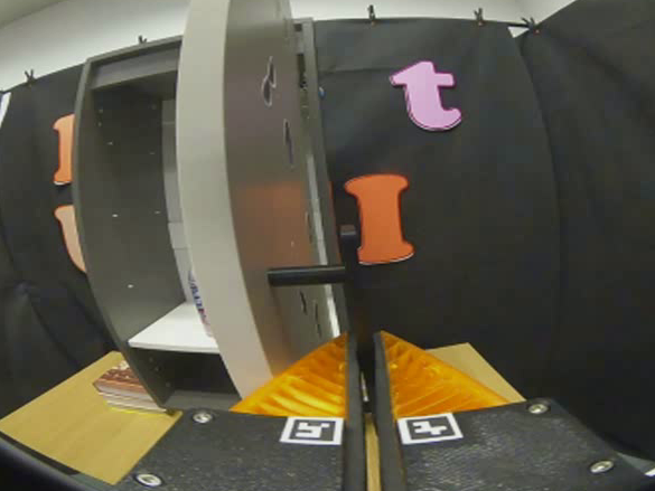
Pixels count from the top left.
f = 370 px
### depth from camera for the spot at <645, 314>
About 74.6 centimetres.

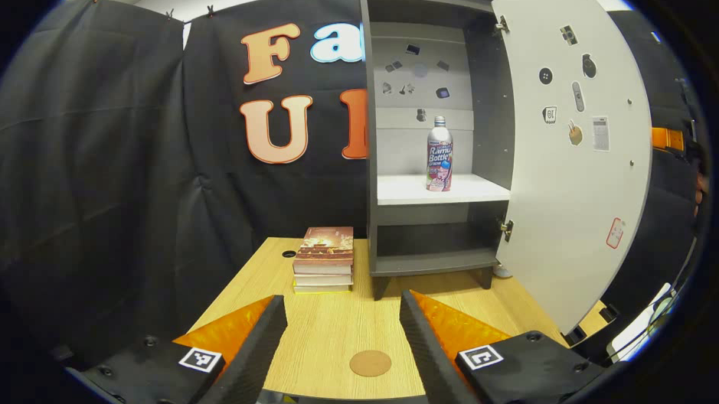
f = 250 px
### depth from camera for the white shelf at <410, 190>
About 61.6 centimetres.

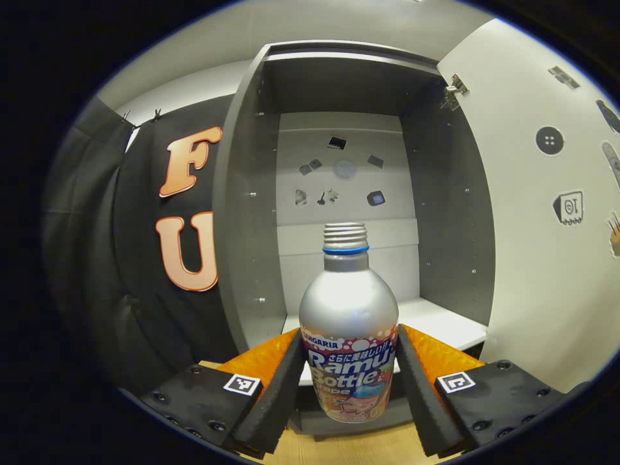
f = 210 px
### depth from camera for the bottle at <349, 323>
About 9.4 centimetres.

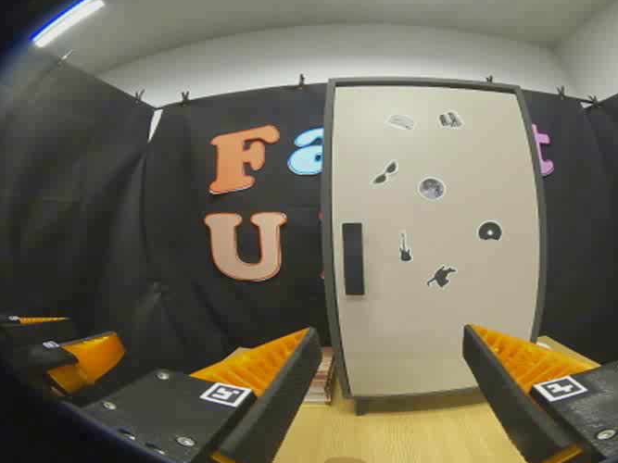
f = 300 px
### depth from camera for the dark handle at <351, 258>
About 52.4 centimetres.

